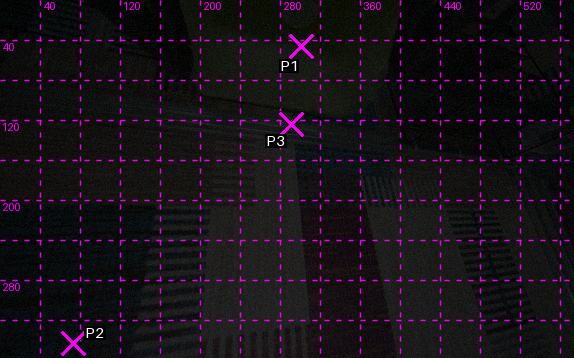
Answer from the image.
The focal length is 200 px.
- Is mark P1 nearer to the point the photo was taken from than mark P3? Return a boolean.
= false
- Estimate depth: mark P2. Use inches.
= 8.3
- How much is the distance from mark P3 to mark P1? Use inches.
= 7.3
